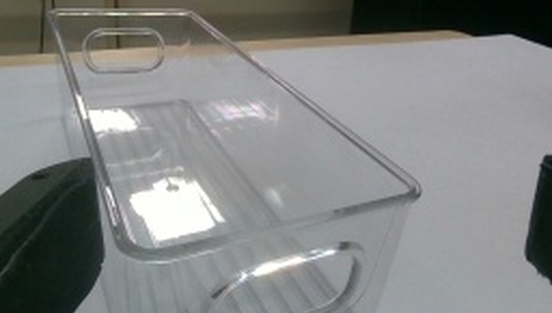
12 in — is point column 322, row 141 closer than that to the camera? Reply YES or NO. YES
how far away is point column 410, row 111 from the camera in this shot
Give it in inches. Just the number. 16.4
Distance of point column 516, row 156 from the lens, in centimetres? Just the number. 36.3
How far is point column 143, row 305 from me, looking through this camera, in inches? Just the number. 5.2
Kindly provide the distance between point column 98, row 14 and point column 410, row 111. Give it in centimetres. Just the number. 26.9
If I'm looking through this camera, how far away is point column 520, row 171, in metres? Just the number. 0.340
